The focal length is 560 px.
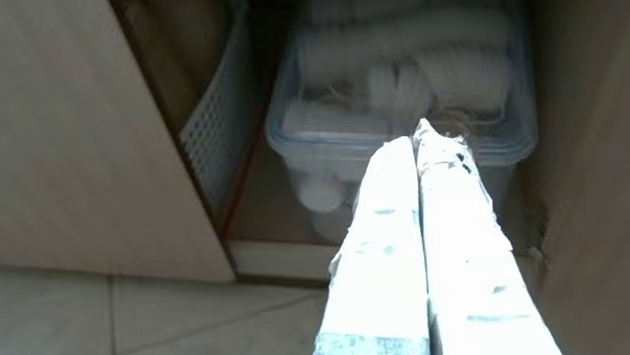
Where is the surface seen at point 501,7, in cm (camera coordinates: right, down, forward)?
(26.0, -23.7, 75.8)

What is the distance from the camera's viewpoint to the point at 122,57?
491 mm

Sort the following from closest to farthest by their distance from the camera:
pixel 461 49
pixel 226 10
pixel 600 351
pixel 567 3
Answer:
pixel 600 351, pixel 567 3, pixel 461 49, pixel 226 10

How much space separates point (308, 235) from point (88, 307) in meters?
0.36

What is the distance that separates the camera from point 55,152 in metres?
0.62

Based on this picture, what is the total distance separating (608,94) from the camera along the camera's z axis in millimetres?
442

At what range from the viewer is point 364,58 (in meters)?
0.73

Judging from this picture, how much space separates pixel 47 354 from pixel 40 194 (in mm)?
274

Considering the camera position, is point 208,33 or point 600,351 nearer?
point 600,351

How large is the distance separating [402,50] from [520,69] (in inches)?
5.99

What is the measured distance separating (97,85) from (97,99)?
2.0cm

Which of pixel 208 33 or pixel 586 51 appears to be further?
pixel 208 33

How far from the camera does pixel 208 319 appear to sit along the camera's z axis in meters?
0.84

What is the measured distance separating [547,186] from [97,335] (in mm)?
662

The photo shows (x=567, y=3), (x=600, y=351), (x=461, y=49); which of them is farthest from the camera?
(x=461, y=49)

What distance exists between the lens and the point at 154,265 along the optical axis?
81.1cm

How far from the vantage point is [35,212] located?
2.414ft

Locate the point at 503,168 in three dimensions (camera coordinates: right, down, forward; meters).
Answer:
(0.212, -0.010, 0.611)

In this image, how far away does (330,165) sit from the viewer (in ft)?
2.11

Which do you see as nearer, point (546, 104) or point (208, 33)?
point (546, 104)

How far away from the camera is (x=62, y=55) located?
501 mm

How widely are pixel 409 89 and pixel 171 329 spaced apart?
48.7cm

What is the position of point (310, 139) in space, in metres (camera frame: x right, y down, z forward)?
(-0.004, -0.042, 0.622)
